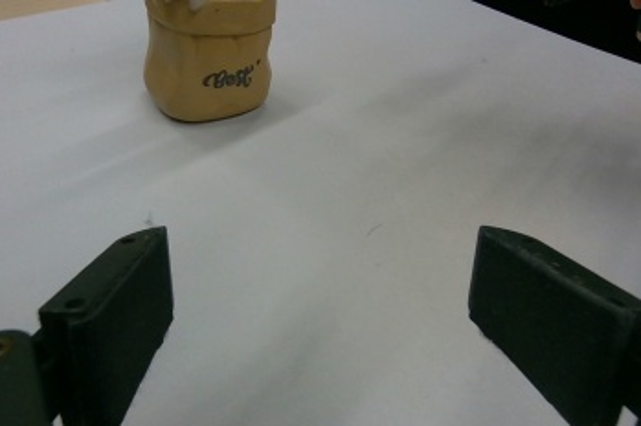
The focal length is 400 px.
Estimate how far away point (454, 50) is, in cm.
40.9
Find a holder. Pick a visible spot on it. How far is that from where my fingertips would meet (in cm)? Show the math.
Where the fingertips would meet: at (326, 243), depth ≈ 11.2 cm
Holder: at (206, 61), depth ≈ 23.1 cm
Ahead = object depth - fingertip depth = 23.1 - 11.2 = 11.9 cm
Right of the fingertips ≈ -5.8 cm
Down from the fingertips ≈ -9.9 cm
Total distance = sqrt(ahead^2 + right^2 + down^2) = sqrt(11.9^2 + (-5.8)^2 + (-9.9)^2) = 16.5 cm
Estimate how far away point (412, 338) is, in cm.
17.7
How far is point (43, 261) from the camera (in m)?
0.179
